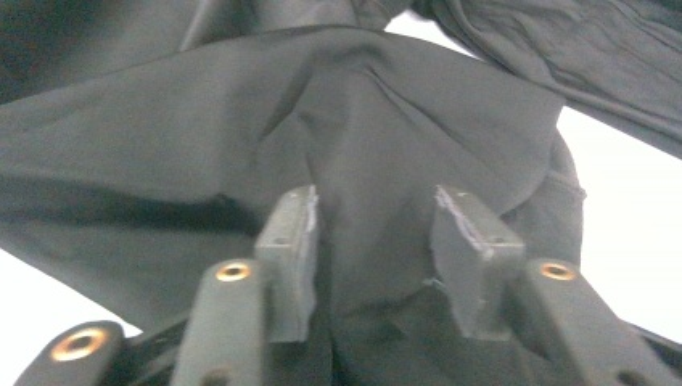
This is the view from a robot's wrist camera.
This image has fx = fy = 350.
far object the spot at [658, 203] vs the spot at [521, 31]: the spot at [521, 31]
line length the spot at [521, 31] to the spot at [631, 74]: 2.5 inches
viewer distance to the spot at [652, 180]: 6.3 inches
the spot at [631, 74] vs the spot at [605, 246] farther: the spot at [631, 74]
measured distance the spot at [605, 246] to the spot at [23, 312]: 7.5 inches
